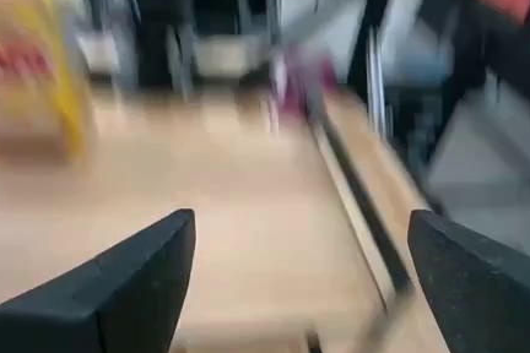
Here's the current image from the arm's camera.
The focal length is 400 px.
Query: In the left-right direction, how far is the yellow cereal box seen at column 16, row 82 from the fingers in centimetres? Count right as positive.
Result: -17
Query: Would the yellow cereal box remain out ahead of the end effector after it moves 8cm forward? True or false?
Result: True.
